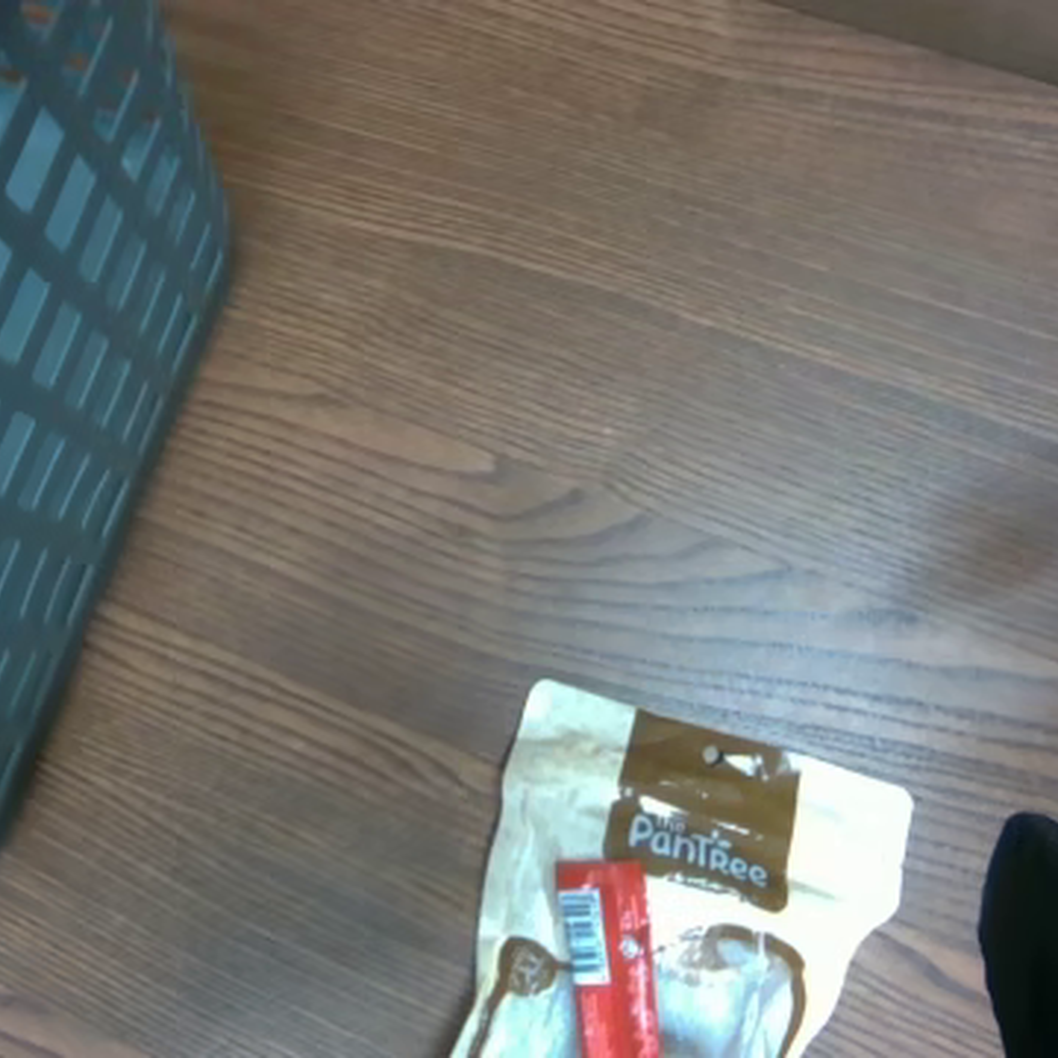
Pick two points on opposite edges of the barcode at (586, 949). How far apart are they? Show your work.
True size ≈ 3.4 cm
Edges: (579, 892), (591, 986)
Size in the image = sqrt((591 - 579)^2 + (986 - 892)^2) = 95 px
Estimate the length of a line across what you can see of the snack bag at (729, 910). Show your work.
True size ≈ 14.5 cm
Edges: (490, 867), (863, 935)
Size in the image = sqrt((863 - 490)^2 + (935 - 867)^2) = 379 px
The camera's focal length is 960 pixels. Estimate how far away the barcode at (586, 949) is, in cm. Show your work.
Depth = focal length * true size / size in the image = 960 * 3.4 / 95 = 34.4 cm
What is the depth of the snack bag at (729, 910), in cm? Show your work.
Depth = focal length * true size / size in the image = 960 * 14.5 / 379 = 36.7 cm
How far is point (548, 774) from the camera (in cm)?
38.5
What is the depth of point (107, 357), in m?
0.329
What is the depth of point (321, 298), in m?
0.440
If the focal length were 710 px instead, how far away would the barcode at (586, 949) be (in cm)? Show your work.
Depth = focal length * true size / size in the image = 710 * 3.4 / 95 = 25.4 cm
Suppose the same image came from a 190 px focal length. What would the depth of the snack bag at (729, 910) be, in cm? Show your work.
Depth = focal length * true size / size in the image = 190 * 14.5 / 379 = 7.3 cm
